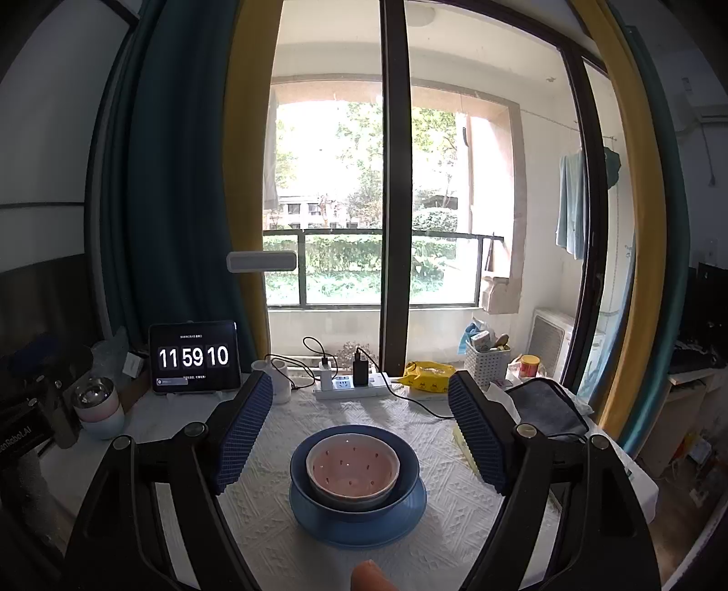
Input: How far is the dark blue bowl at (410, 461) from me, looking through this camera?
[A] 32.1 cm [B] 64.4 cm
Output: [A]
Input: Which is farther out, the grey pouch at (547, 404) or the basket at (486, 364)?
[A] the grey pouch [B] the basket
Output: [B]
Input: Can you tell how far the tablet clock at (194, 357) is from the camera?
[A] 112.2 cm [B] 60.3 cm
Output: [B]
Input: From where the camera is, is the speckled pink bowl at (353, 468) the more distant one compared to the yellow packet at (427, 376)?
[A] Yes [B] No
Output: [B]
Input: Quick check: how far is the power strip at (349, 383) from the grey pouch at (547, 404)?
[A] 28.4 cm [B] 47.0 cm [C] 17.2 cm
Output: [B]
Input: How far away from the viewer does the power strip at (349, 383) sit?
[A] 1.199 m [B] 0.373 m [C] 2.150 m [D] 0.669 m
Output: [D]
